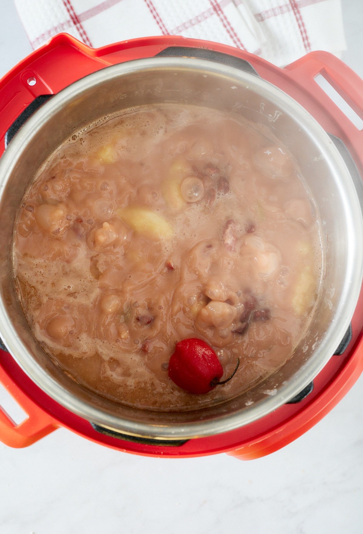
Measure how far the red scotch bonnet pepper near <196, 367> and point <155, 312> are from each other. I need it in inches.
Roughly 2.1 inches.
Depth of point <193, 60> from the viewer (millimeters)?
About 406 millimeters.
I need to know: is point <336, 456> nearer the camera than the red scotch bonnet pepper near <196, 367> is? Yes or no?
no
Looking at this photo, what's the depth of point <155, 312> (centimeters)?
About 44.4 centimeters.
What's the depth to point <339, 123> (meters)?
I'd estimate 0.436 meters.
